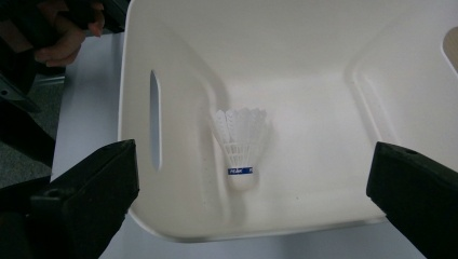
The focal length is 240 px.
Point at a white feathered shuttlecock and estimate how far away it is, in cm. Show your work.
Pixel: (241, 146)
Opposite edges: (239, 110), (239, 189)
Size in pixels = 189 − 110 = 79 px
Physical size ≈ 8.3 cm
Depth = focal length × physical size ÷ size in pixels = 240 × 8.3 ÷ 79 = 25.2 cm
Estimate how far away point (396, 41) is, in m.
0.24
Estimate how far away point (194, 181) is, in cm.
23.4
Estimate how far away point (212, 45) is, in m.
0.25
